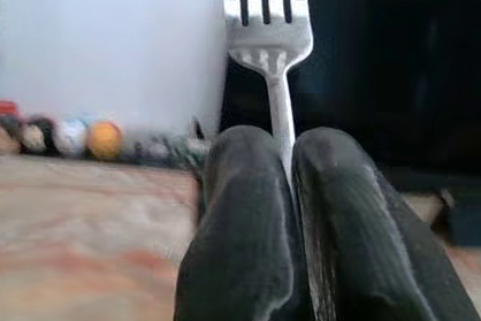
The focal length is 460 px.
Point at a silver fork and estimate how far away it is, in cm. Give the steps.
Pixel: (274, 46)
Endpoints: (230, 48), (312, 39)
Apparent span = √((312 − 230)² + (48 − 39)²) = 82 px
True span ≈ 2.2 cm
Depth = focal length × true span ÷ apparent span = 460 × 2.2 ÷ 82 = 12.3 cm
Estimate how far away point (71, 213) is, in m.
0.605
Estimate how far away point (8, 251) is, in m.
0.485
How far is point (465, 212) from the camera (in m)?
0.631
